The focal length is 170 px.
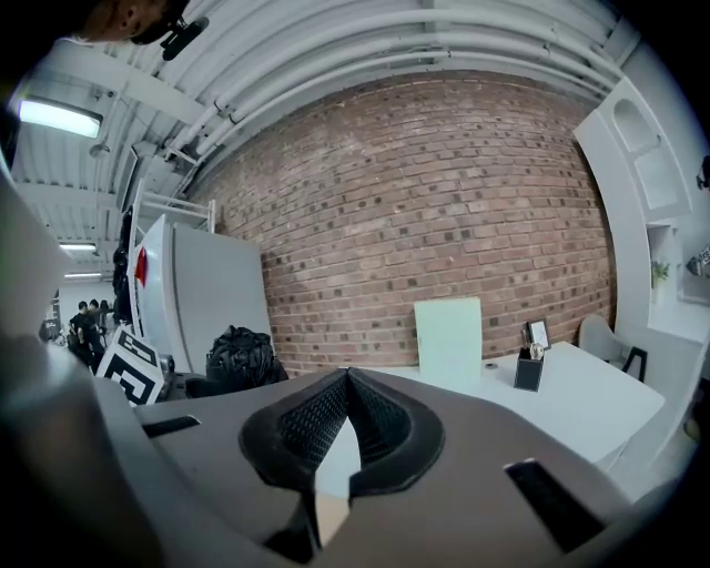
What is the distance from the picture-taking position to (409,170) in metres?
0.706

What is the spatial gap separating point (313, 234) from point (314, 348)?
627mm

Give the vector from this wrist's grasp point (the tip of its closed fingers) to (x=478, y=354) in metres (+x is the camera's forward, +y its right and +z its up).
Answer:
(0.407, 0.463, -0.198)

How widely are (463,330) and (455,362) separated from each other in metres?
0.135

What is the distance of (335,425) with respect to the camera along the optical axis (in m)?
0.085

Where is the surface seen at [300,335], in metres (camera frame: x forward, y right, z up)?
(0.924, -0.311, -0.284)

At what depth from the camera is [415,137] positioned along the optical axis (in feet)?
2.231

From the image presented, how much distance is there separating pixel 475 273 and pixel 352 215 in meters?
0.638

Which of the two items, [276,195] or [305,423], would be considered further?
[276,195]

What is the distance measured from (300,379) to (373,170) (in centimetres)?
93.3

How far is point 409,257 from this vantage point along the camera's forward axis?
736 millimetres

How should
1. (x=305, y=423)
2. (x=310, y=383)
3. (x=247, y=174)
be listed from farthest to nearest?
(x=247, y=174) > (x=310, y=383) > (x=305, y=423)

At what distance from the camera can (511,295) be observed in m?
0.611

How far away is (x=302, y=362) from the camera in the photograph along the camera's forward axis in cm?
93.2

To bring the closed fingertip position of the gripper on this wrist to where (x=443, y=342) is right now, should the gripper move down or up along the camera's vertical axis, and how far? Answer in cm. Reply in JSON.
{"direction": "down", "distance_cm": 16.3}

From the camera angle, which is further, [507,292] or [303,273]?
[303,273]

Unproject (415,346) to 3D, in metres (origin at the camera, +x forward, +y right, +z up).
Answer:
(0.748, 0.289, -0.286)

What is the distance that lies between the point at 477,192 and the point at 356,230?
61.1cm

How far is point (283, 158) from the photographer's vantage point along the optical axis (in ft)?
2.959

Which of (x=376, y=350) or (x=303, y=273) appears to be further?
(x=303, y=273)

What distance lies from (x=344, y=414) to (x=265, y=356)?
13.3 cm

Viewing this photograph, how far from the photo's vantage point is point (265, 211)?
3.124 ft

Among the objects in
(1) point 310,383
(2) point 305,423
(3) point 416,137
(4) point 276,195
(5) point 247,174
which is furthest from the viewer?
(5) point 247,174

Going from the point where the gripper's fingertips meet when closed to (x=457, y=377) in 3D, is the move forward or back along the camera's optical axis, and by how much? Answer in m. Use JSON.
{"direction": "forward", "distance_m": 0.450}

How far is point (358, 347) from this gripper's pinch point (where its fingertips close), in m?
0.767

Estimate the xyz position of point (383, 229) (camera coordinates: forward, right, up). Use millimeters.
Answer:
(762, 136, 268)

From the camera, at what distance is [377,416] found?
0.074m
